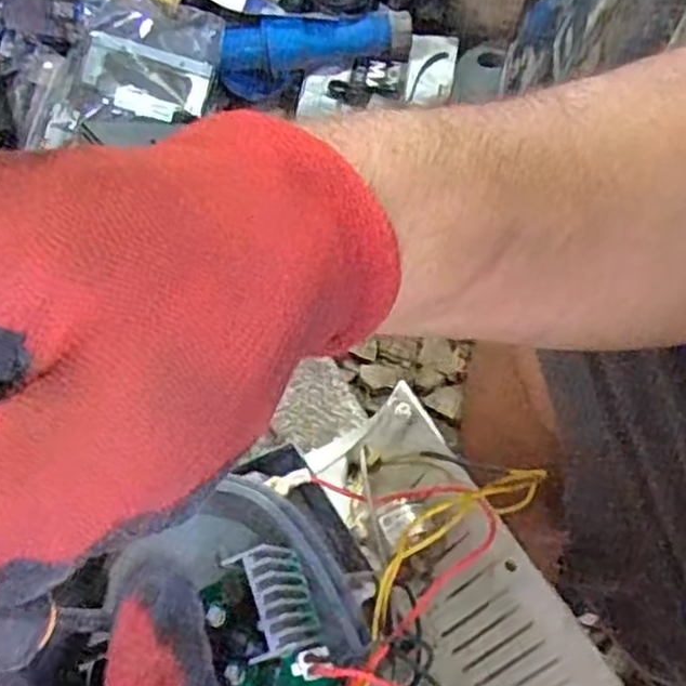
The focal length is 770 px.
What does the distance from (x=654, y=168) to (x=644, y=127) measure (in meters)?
0.01

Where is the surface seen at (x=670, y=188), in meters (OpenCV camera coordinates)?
(0.095, -0.045, 0.226)

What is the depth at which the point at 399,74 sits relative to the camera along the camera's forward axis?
1020 mm

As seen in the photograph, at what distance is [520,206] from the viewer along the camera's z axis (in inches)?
7.64

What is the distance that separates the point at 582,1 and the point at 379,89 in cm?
30.8

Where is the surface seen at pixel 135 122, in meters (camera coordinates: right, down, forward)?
(-0.266, -0.283, 0.958)

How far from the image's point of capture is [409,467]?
400mm

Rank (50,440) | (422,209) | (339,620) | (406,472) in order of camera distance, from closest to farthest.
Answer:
(50,440), (422,209), (339,620), (406,472)

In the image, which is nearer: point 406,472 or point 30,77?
point 406,472

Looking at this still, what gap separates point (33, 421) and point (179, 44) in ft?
3.17

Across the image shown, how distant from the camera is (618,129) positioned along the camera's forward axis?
225 millimetres

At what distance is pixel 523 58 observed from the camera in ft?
3.54

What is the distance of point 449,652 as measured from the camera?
388 millimetres

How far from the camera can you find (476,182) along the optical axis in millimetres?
185

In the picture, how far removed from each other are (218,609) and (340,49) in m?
0.88

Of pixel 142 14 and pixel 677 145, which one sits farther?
pixel 142 14

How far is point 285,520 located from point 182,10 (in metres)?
0.85

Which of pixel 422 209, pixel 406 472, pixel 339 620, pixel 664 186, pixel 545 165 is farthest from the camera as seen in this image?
pixel 406 472

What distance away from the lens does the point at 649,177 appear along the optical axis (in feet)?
0.73

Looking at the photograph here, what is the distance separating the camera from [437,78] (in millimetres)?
1011

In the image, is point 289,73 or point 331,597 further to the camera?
point 289,73

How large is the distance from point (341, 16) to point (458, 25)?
21.0 centimetres

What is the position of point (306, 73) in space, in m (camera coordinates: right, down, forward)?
(-0.049, -0.366, 1.020)
